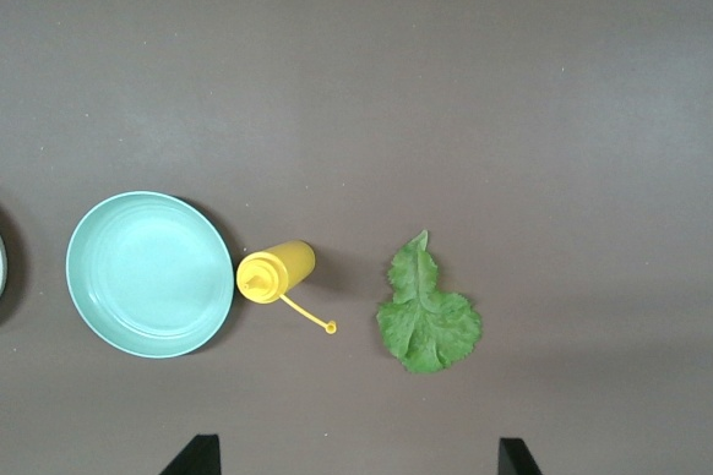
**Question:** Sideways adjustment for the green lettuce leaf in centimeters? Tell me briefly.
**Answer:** About 5.8cm to the right.

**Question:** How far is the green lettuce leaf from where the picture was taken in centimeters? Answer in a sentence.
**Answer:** I'd say 56.5cm.

